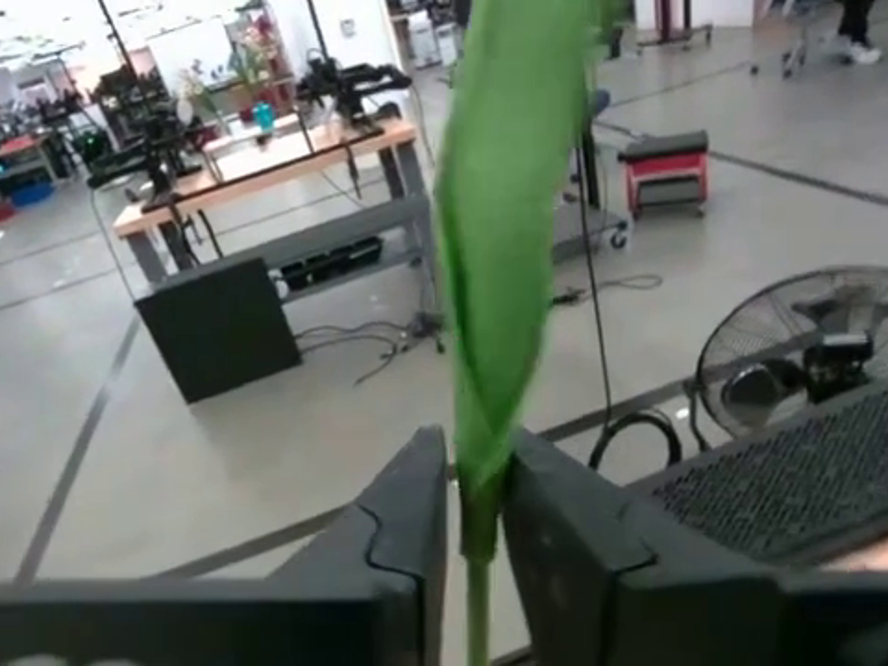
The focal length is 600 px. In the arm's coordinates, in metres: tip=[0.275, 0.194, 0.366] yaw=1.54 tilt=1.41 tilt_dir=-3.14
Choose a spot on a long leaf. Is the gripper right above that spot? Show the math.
Long leaf: at (498, 241)
Going straight down, the gripper lands at: (464, 443)
Offset right in the picture ≈ 0.010 m
Offset up in the picture ≈ -0.007 m, ignoring height (the point only appears above the landing spot because of the viewpoint)
Picture right, in the arm's axes = (cos(yaw), sin(yaw)) = (cos(1.54), sin(1.54)) = (0.031, 1.000)
Picture up, in the arm's axes = (-sin(yaw), cos(yaw)) = (-1.000, 0.031)
Move = offset right · picture right + offset up · picture up = 0.010 · (0.031, 1.000) + (-0.007) · (-1.000, 0.031) = (0.007, 0.010) m
Goal = tip + move = (0.275, 0.194) + (0.007, 0.010) = (0.282, 0.204) m
Distance to move = √(0.007² + 0.010²) = 0.012 m
Lined up (within 0.02 m)? 0.012 < 0.02, so yes
